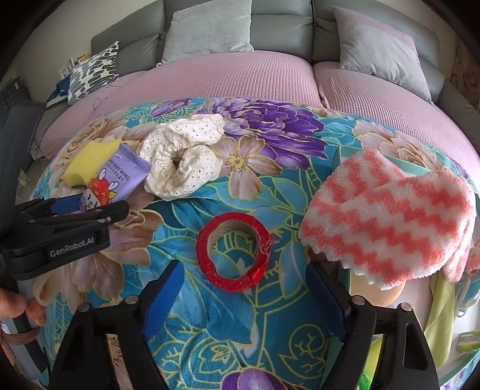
- the red tape roll span across (cm): 5.1
- farther of the pink textured sofa seat @ <347, 91> and the floral blanket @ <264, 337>: pink textured sofa seat
